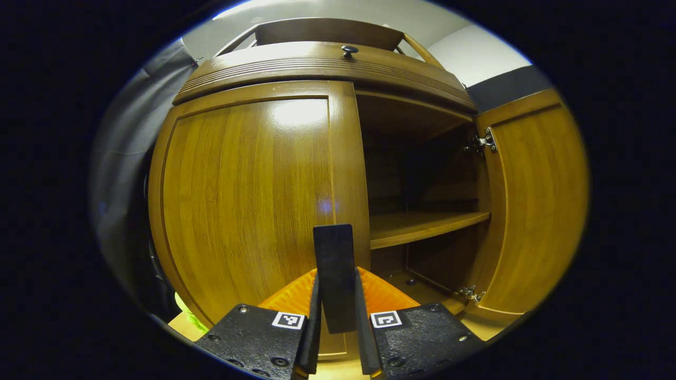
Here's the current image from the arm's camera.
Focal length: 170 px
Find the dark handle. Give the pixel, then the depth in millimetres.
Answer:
(333, 274), 115 millimetres
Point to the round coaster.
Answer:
There isn't a round coaster in this view.
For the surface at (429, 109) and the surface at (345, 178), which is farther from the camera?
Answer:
the surface at (429, 109)
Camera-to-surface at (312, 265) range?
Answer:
142 millimetres
